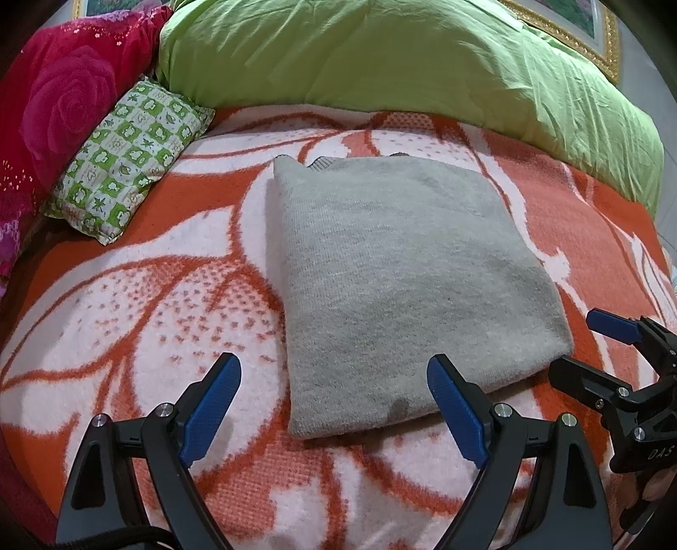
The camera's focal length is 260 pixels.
The green checked small pillow @ [131, 157] — depth? Tell me briefly.
Looks like 329 millimetres.
Which is the more faraway one, the point at [386, 327] or the big green duvet @ [402, 64]? Tell me briefly.
Probably the big green duvet @ [402, 64].
Give me the depth of the grey knitted garment @ [406, 279]. Tell me briefly.
184 millimetres.
What's the distance to the point at [134, 205] from the camera position? Tell me briefly.
Somewhere near 341 millimetres.
Give the depth of the point at [197, 204] relative to the camera. Tell me briefly.
Around 348 millimetres.
Report the depth value at the point at [306, 90]. Tell me briefly.
About 427 millimetres from the camera.
